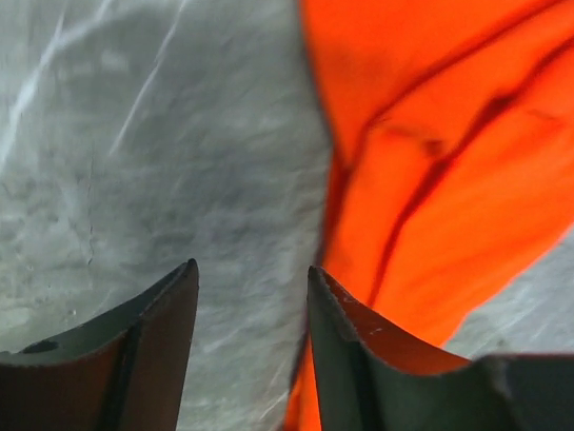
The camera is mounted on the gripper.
(1) How far does the surface at x=351, y=405 lie from the point of view of this shot? Round it. Tell me briefly.
Solution: About 0.07 m from the camera.
(2) The surface at x=271, y=306 — depth? Round it. Tell me briefly.
Solution: Depth: 0.21 m.
(3) I want to know how far the surface at x=271, y=306 is from the surface at x=320, y=231. Round it. Tell me briefly.
Solution: ~0.05 m
(4) Camera distance of the surface at x=169, y=84? Round it. Tell me briefly.
Solution: Close to 0.14 m.
